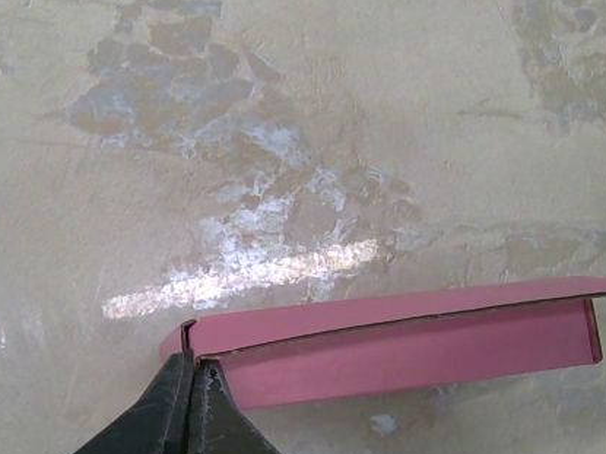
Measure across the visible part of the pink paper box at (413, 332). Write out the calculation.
Real size: about 2.7 cm
Opposite edges: (409, 293), (420, 388)
Size in pixels = sqrt((420 - 409)^2 + (388 - 293)^2) = 96 px
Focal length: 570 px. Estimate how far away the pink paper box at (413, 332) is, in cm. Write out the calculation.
Depth = focal length * real size / size in pixels = 570 * 2.7 / 96 = 16.0 cm
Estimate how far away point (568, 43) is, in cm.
29.4
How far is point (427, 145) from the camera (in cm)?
26.9
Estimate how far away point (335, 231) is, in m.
0.25
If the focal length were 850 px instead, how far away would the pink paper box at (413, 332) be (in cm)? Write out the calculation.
Depth = focal length * real size / size in pixels = 850 * 2.7 / 96 = 23.9 cm
